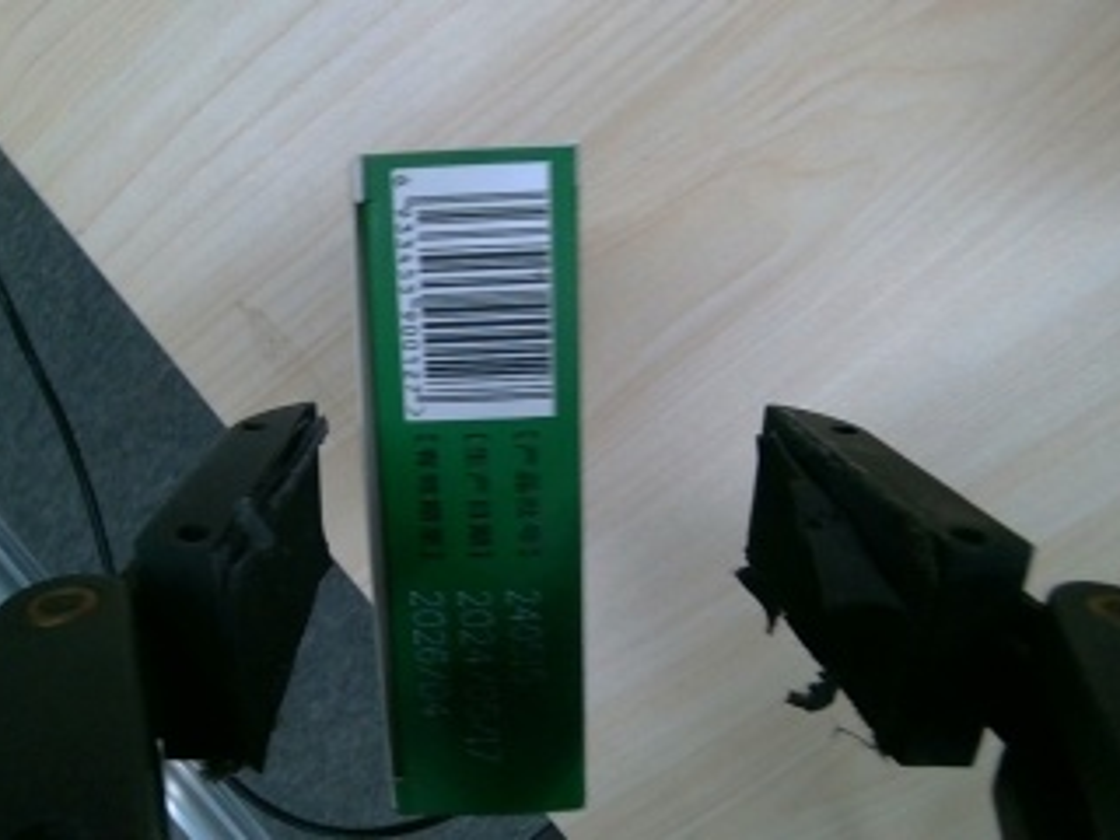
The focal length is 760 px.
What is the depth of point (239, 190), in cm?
23.5
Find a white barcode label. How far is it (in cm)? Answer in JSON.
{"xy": [474, 271], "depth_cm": 9.4}
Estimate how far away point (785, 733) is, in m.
0.251
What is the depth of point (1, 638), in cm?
6.4
